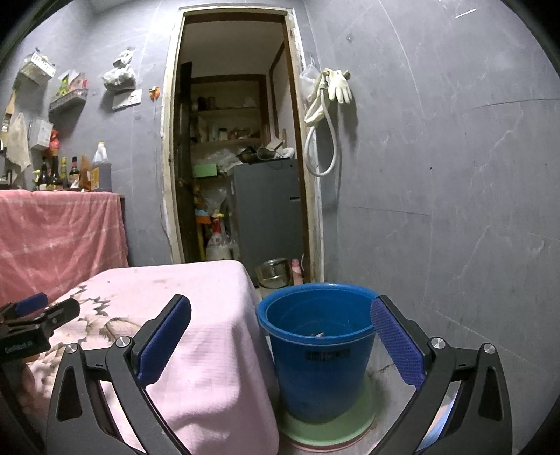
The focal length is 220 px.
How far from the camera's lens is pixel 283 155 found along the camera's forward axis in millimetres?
1643

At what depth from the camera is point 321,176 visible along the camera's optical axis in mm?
965

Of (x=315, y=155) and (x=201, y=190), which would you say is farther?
(x=201, y=190)

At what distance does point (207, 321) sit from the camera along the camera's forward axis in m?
0.267

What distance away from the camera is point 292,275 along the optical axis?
1295 millimetres

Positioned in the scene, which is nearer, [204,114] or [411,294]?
[411,294]

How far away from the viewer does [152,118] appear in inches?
31.67

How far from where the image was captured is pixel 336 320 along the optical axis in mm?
526

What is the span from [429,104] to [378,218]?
47.9 centimetres

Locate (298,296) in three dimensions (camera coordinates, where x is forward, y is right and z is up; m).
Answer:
(0.532, 0.053, -0.162)

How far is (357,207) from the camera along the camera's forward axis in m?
0.919

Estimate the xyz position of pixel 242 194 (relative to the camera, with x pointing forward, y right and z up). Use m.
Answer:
(1.343, -0.228, 0.247)

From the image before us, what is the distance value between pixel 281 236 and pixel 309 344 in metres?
1.167

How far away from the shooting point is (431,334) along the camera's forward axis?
0.517 meters

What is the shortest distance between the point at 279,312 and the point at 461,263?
0.515 m

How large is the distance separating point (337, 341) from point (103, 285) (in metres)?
0.528

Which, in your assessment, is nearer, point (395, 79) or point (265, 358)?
point (265, 358)
